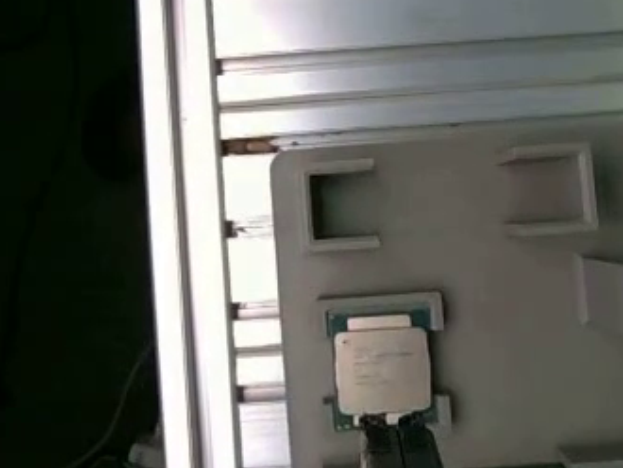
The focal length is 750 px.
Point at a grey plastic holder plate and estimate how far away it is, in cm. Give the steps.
Pixel: (538, 382)
Endpoints: (501, 128), (520, 462)
Size in pixels = sqrt((520 - 501)**2 + (462 - 128)**2) = 335 px
Real size ~ 15.8 cm
Distance = focal length * real size / size in pixels = 750 * 15.8 / 335 = 35.4 cm
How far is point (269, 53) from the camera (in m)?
0.369
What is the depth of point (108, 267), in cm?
118.4
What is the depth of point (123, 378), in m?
1.177
